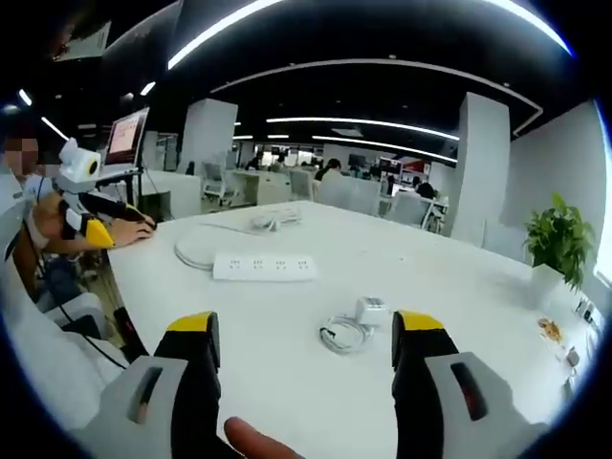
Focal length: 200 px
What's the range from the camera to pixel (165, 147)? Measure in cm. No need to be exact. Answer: 428 cm.
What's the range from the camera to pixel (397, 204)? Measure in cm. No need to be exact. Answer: 187 cm.
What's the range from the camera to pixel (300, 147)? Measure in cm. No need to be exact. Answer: 500 cm.
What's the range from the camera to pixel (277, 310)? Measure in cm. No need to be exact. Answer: 30 cm.
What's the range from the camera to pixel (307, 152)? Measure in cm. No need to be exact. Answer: 496 cm.
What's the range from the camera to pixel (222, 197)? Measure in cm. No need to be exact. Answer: 303 cm.
